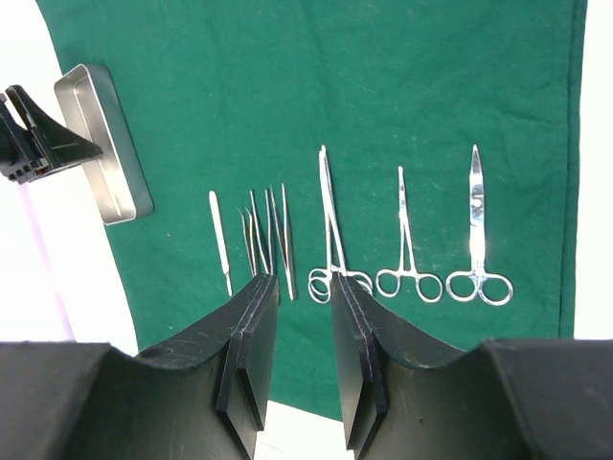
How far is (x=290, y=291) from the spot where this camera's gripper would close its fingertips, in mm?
280

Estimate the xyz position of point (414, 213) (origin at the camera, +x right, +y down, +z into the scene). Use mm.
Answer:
(97, -14, 334)

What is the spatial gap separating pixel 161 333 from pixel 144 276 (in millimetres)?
98

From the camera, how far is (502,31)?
263mm

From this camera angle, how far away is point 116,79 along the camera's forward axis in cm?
47.5

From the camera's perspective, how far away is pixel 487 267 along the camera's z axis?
12.44 inches

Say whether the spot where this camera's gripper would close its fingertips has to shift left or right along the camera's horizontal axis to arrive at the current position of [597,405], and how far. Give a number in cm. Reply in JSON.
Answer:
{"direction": "right", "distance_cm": 2.6}

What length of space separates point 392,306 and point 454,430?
0.35 m

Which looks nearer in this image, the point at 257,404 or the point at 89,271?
the point at 257,404

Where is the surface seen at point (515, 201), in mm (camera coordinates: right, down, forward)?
(163, -21, 290)

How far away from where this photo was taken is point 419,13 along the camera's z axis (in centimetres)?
28.6

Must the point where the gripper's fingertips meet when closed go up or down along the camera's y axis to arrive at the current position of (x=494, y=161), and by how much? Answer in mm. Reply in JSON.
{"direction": "up", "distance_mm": 71}

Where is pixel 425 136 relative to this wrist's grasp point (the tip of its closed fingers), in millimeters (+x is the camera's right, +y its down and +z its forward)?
(103, -95, 161)

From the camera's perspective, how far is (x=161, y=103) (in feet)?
1.47

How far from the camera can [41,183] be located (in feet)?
2.14

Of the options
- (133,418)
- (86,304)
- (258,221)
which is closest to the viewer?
(133,418)

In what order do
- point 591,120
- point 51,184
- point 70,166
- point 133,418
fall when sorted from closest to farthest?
point 133,418 < point 591,120 < point 70,166 < point 51,184

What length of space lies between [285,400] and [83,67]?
492 mm

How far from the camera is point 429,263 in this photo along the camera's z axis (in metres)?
0.34

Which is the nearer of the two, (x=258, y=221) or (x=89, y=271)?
(x=258, y=221)

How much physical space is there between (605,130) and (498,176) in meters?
0.07

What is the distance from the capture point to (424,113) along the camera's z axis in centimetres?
30.5

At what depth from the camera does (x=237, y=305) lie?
0.341 feet

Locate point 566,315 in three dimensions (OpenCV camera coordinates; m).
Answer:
(0.208, 0.069, 0.295)

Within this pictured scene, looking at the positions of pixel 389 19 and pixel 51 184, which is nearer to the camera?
pixel 389 19

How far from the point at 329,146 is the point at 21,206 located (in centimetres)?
65.3

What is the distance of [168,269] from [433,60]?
1.402ft
